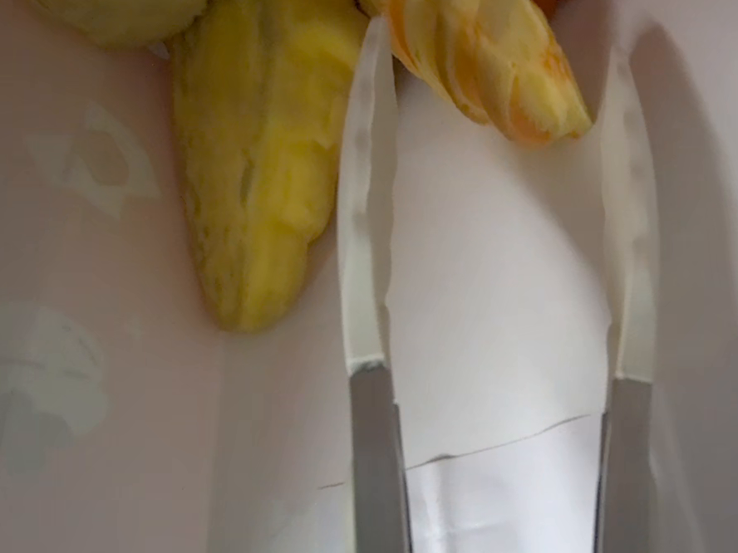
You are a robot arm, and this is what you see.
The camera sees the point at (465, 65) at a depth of 0.149 meters.
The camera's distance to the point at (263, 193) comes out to 0.182 meters.
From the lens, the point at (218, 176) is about 0.194 meters away.
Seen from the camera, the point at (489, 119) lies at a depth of 0.153 meters.
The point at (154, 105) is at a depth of 0.218 meters.
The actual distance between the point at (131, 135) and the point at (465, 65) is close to 0.116 meters.
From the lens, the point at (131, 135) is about 0.210 meters away.
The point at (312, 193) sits 0.183 meters from the camera.
